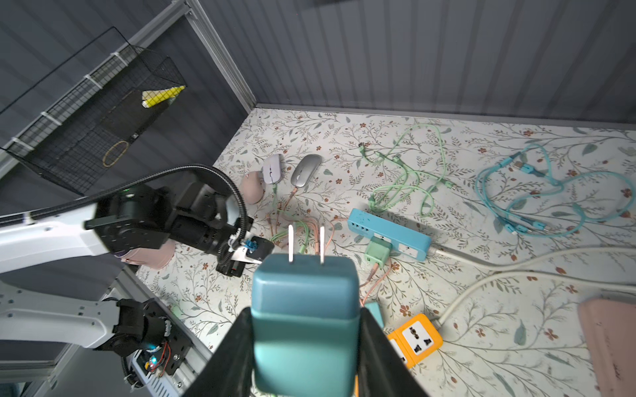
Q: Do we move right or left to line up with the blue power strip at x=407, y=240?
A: I'd say right.
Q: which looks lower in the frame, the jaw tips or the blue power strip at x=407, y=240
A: In the frame, the jaw tips appear lower than the blue power strip at x=407, y=240.
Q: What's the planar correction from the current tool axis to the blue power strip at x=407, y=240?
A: It's 18.3 centimetres right and 16.9 centimetres down in the gripper's frame.
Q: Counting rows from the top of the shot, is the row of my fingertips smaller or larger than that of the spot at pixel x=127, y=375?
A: The row number is smaller for the fingertips.
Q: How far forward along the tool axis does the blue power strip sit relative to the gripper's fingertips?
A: 27.6 centimetres in the pointing direction.
